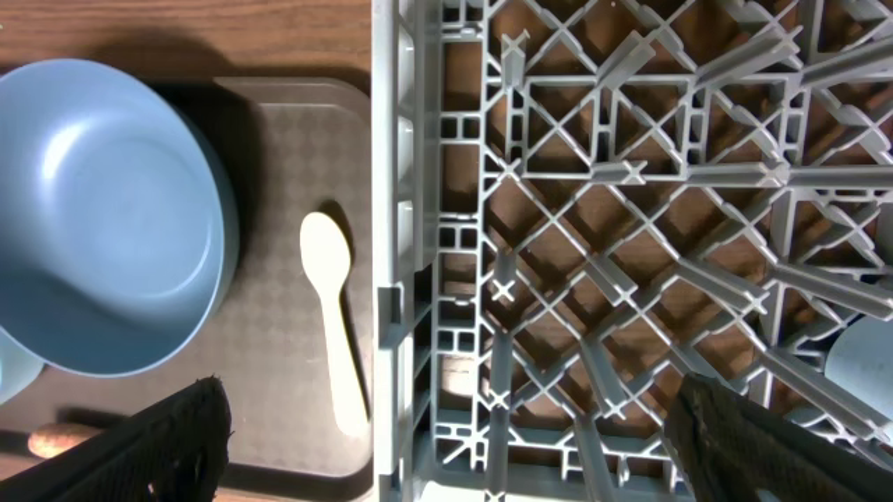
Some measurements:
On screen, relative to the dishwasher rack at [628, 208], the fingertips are lower.
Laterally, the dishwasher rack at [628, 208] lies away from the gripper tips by 107 millimetres right.
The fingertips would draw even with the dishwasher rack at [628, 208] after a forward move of 177 millimetres.
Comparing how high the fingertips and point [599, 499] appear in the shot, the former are higher.
